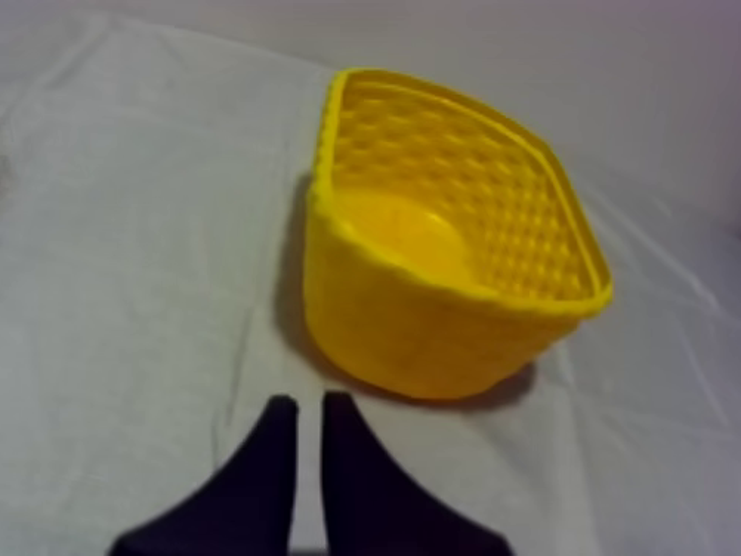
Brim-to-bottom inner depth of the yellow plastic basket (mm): 105
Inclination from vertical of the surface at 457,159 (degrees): 9
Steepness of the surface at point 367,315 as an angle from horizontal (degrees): 80
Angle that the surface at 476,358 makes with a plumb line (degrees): 8
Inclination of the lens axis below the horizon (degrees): 42
